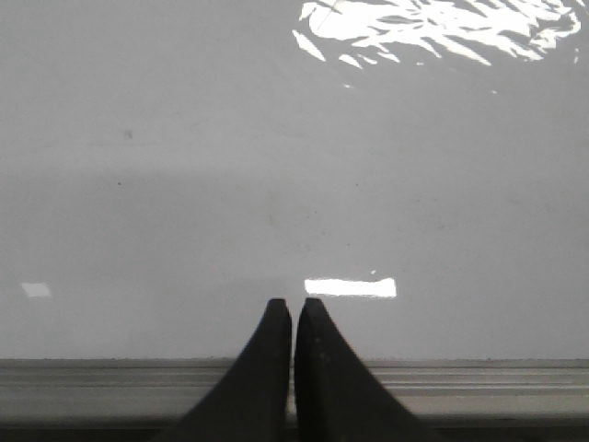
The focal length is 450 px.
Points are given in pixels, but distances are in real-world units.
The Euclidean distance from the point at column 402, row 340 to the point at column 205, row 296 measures 0.068m.
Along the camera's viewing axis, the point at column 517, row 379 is 0.156m out.
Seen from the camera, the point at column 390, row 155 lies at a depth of 0.159m.
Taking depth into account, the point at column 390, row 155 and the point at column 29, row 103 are 0.125m apart.
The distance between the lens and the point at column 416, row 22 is 0.167m.
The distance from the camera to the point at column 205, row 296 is 0.151m.
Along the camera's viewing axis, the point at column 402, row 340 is 0.154m out.
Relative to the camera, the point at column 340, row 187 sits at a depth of 0.157m.
